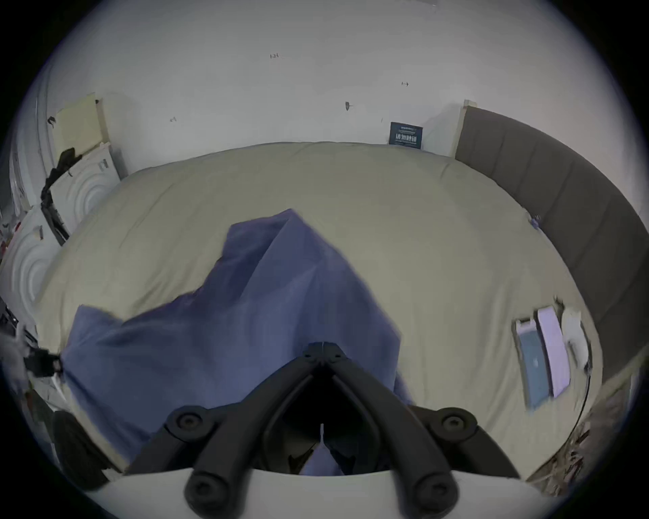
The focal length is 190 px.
The spot at pixel (468, 320) is how far from the spot at pixel (432, 178)?
A) 44.8 cm
B) 24.4 cm
-> A
Roughly how far is the spot at pixel (256, 204) from the spot at pixel (216, 210) in the actual scene?
A) 8.4 cm
B) 15.1 cm
-> A
Which one is less deep in the scene, the spot at pixel (468, 320) or the spot at pixel (256, 204)?
A) the spot at pixel (468, 320)
B) the spot at pixel (256, 204)
-> A
depth from camera for the spot at pixel (345, 370)
A) 7.7 cm
B) 3.7 cm
-> A
